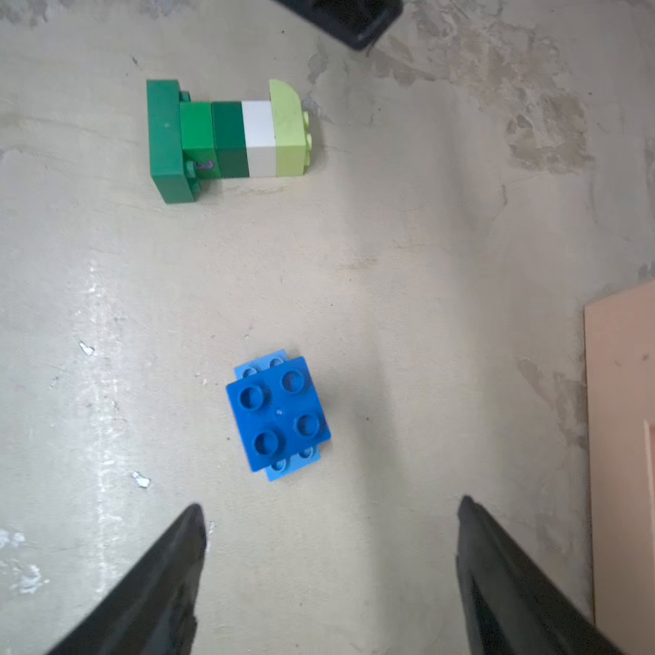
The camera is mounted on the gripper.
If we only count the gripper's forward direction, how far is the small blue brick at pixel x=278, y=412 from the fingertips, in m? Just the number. 0.046
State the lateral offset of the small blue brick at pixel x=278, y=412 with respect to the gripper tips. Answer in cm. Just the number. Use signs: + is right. -2.1
